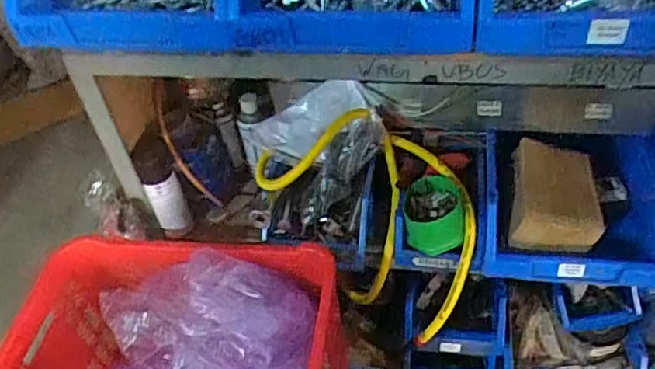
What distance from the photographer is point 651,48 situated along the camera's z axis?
672mm

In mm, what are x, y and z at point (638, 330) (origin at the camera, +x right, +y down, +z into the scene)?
(658, 308, 1191)

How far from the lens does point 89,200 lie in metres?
1.16

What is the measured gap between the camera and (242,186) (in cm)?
118.6

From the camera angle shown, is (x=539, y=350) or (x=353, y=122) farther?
(x=539, y=350)

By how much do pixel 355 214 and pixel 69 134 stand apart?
1.40 metres

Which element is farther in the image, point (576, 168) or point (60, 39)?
point (576, 168)

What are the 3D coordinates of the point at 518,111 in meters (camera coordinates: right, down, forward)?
(0.338, -0.130, 1.001)

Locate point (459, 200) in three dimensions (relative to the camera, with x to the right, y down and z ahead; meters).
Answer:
(0.228, 0.027, 0.975)

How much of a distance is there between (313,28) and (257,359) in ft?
1.78

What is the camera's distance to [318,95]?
1.02 m

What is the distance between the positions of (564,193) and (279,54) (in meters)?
0.61

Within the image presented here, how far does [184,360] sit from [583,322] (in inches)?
31.37

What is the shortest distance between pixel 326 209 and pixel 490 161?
33.1cm

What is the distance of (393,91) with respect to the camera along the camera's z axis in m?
1.02

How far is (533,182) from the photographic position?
105.4 cm

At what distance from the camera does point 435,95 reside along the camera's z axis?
102.5cm

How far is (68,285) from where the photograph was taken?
1.03 meters

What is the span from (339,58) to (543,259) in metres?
0.49

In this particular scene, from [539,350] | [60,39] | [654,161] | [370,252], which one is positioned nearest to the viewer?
[60,39]

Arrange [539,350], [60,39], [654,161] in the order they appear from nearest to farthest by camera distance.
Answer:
1. [60,39]
2. [654,161]
3. [539,350]

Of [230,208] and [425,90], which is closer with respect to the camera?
[425,90]

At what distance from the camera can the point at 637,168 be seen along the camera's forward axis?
0.99 m
